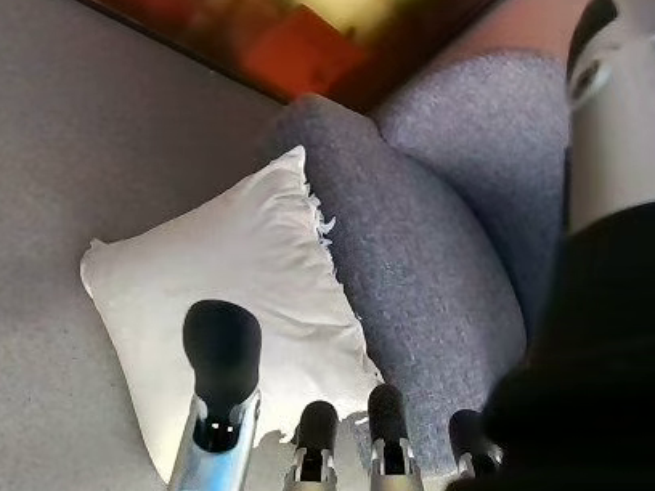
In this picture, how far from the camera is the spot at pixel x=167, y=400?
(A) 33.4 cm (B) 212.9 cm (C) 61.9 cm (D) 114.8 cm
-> (C)
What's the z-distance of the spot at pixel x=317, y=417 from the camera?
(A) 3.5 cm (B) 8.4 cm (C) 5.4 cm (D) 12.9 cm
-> (D)
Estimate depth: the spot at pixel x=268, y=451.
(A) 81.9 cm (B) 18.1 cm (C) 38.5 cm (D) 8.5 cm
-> (A)
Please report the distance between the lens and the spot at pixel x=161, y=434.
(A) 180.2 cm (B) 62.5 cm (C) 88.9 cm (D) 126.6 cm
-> (B)
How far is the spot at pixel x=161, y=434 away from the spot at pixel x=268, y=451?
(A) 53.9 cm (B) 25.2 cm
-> (B)
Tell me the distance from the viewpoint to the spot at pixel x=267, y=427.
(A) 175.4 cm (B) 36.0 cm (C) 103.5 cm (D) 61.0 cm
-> (D)
